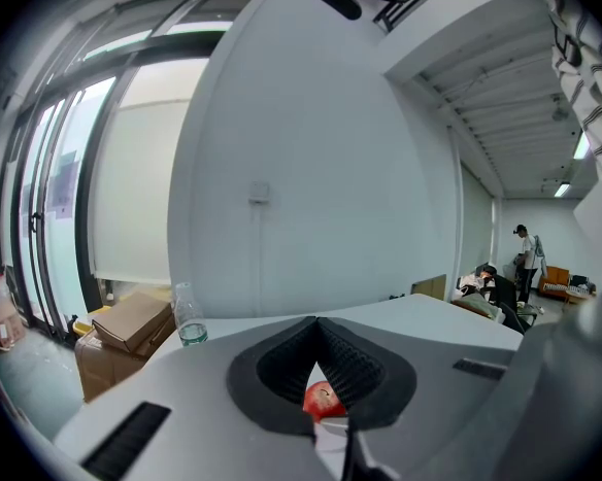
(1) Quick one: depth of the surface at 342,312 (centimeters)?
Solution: 61.9cm
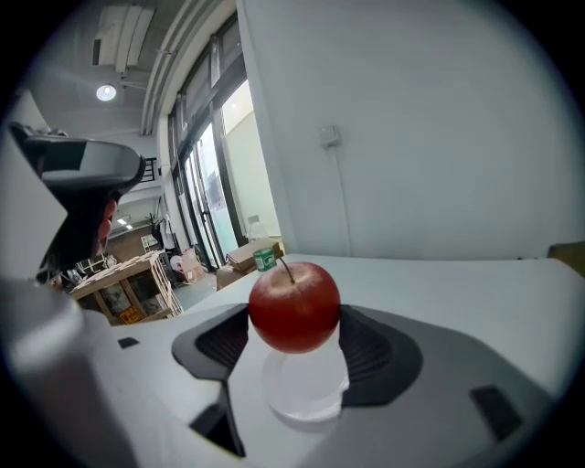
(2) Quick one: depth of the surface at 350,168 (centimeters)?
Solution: 49.6cm
